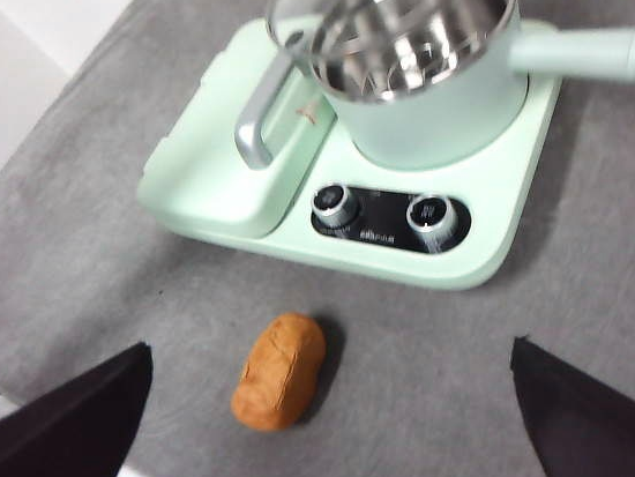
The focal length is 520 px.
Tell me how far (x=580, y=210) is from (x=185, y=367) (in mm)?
363

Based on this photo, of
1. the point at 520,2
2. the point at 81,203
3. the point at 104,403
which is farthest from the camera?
the point at 81,203

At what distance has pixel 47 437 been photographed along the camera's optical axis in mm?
86

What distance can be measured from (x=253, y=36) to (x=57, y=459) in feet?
1.759

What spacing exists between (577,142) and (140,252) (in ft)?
1.512

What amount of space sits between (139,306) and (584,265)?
42.5 centimetres

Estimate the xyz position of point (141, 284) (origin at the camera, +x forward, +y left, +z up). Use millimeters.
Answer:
(571, 190, -50)

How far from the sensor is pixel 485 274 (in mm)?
354

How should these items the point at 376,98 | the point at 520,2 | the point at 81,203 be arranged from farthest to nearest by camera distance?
the point at 81,203 → the point at 520,2 → the point at 376,98

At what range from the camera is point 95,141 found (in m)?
0.778

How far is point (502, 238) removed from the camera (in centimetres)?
34.9

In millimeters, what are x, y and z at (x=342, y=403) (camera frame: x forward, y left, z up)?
(399, -19, -126)

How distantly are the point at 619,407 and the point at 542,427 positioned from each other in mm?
21

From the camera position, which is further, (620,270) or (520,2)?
(520,2)

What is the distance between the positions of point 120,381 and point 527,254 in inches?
13.71

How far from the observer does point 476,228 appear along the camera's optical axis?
36.2cm

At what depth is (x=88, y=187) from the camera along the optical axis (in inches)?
28.35

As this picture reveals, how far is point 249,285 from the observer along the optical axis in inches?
19.73

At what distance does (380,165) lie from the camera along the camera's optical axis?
43.0 cm

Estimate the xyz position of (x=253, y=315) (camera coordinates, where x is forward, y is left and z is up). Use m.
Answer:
(0.481, 0.059, -0.071)

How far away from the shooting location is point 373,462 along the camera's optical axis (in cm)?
36.6
